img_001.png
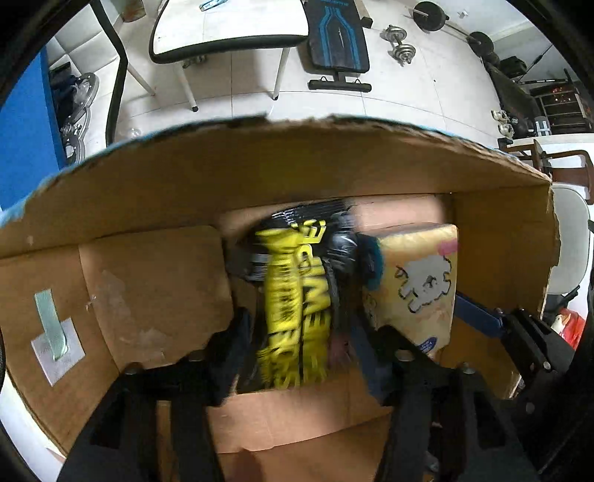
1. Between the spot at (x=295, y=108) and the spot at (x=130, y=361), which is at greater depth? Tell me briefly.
Looks like the spot at (x=295, y=108).
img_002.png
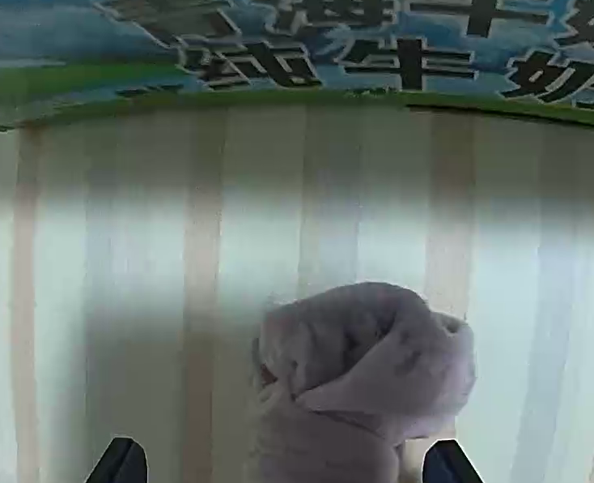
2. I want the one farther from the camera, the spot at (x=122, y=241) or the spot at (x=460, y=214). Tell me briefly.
The spot at (x=122, y=241) is further.
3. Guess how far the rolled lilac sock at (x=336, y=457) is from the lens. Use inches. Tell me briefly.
4.9 inches, roughly.
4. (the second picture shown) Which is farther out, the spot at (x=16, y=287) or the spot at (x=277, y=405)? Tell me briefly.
The spot at (x=16, y=287) is the farther one.
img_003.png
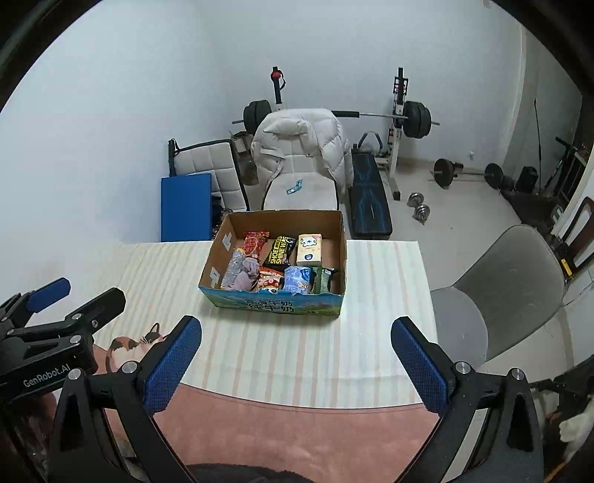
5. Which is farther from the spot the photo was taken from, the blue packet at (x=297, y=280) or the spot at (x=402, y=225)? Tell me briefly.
Probably the spot at (x=402, y=225).
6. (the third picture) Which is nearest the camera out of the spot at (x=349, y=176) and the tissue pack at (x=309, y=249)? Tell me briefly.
The tissue pack at (x=309, y=249), it seems.
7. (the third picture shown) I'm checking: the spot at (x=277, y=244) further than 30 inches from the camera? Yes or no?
no
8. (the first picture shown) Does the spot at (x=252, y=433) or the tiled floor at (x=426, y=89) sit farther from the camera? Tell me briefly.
Probably the tiled floor at (x=426, y=89).
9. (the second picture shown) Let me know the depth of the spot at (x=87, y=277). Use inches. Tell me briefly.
The camera is 6.9 inches from the spot at (x=87, y=277).
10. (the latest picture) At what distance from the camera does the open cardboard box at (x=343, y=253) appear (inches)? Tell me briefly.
About 20.9 inches from the camera.
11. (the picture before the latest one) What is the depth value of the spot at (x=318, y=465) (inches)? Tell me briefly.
4.9 inches from the camera.
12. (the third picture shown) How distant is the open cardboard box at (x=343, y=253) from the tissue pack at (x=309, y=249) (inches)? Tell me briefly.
It comes to 4.0 inches.
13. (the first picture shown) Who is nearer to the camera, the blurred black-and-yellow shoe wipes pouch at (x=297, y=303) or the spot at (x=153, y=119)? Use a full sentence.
The nearer one is the blurred black-and-yellow shoe wipes pouch at (x=297, y=303).
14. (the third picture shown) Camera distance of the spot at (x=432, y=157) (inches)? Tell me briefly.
77.2 inches, roughly.
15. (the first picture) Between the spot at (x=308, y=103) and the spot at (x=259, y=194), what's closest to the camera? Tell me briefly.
The spot at (x=259, y=194), I think.
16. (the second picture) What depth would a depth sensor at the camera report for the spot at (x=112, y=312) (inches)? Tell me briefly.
Roughly 6.8 inches from the viewpoint.
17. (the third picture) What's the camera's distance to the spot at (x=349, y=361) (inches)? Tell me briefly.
It's about 18.2 inches away.
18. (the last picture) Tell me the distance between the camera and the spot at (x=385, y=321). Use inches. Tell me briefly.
The depth is 20.0 inches.
